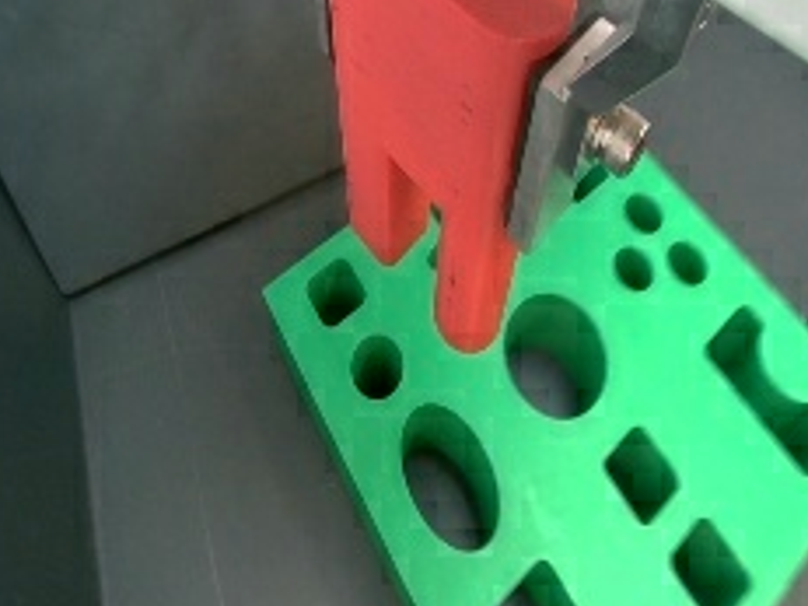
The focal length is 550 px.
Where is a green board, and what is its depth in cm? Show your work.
Pixel: (655, 509)
Edge pixels: (373, 527), (798, 322)
Span in the image = √((798 − 373)² + (527 − 322)²) = 472 px
Real span ≈ 23.7 cm
Distance = focal length × real span / span in the image = 550 × 23.7 / 472 = 27.6 cm
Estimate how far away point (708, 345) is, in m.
0.309
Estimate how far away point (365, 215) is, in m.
0.189
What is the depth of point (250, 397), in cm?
32.0
